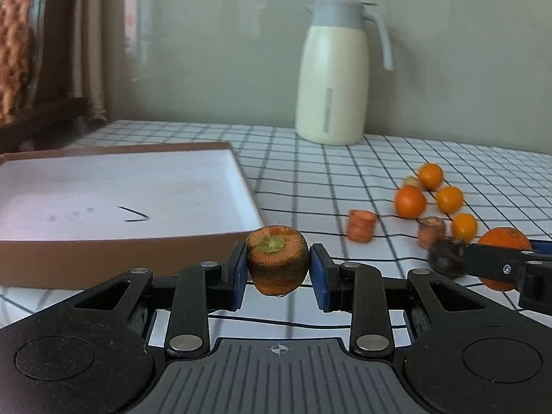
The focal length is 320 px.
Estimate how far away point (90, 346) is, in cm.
5.2
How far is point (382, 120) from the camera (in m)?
0.69
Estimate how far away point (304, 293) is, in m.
0.23
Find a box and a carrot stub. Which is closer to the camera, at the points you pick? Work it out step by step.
Box: at (25, 255), depth ≈ 17.9 cm
Carrot stub: at (278, 259), depth ≈ 13.1 cm
Comparison: 13.1 < 17.9
Closer: carrot stub
